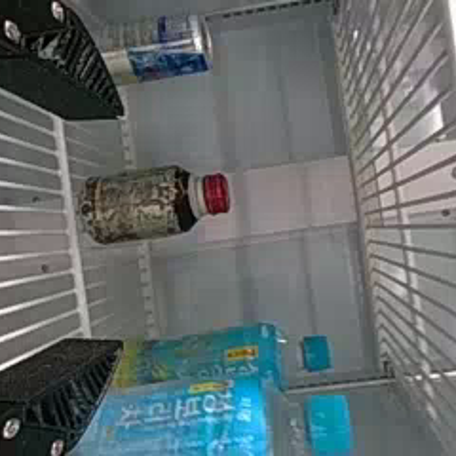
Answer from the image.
Does the red-capped bottle stretch wider than 3 centimetres? (Y/N) Answer: Y
Figure out the length of the red-capped bottle. No need to be exact. Answer: 13 centimetres
distance camera the red-capped bottle
No need to be exact. Answer: 36 centimetres
